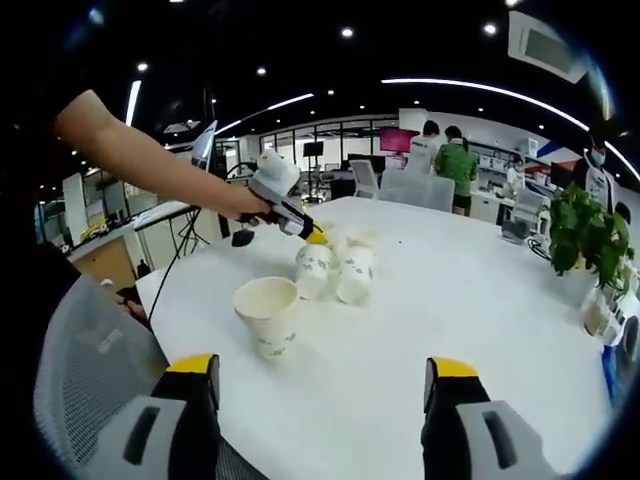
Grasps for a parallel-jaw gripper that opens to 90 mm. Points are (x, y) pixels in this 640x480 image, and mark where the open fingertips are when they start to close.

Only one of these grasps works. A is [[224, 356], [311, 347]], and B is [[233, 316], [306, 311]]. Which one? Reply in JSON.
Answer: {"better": "B", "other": "misses"}

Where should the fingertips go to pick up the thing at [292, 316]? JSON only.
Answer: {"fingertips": [[233, 321], [306, 306]]}

